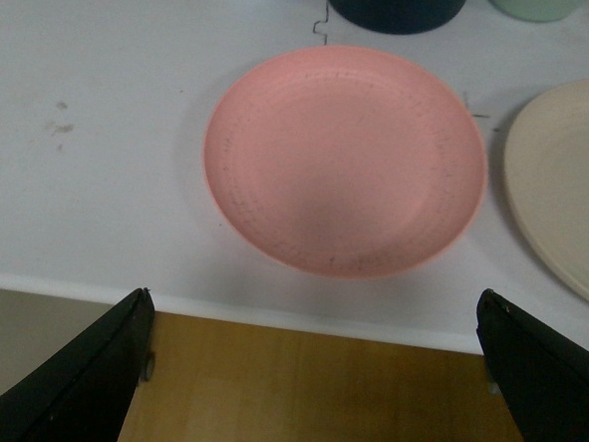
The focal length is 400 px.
In the photo, the beige plate at <559, 193> is found to the right of the gripper.
The horizontal offset in the image from the tool tip to the pink plate at <345, 158> is 57 mm to the right.
To be level with the pink plate at <345, 158>, the gripper must still advance 244 mm.
Along the tool axis, the beige plate at <559, 193> sits beyond the tool tip by 202 mm.
